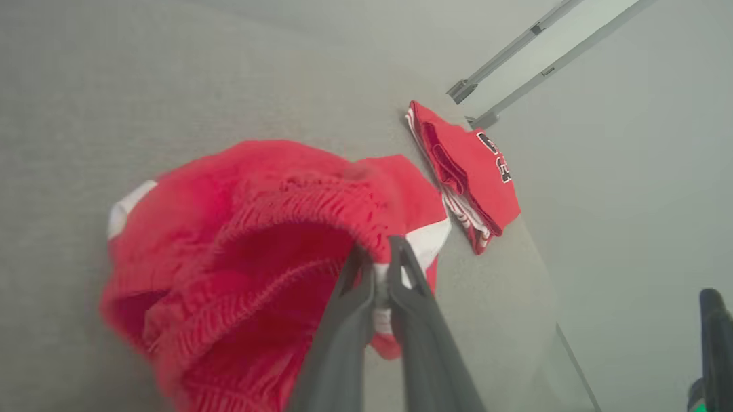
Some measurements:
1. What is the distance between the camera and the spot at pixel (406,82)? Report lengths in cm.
50.8 centimetres.
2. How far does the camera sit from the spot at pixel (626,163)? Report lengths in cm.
87.8 centimetres.
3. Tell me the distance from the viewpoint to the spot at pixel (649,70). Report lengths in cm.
83.0 centimetres.
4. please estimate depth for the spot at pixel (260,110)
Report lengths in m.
0.278 metres.
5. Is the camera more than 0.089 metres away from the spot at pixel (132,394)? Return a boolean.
True
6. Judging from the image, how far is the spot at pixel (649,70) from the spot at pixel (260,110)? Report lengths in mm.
1037 millimetres.
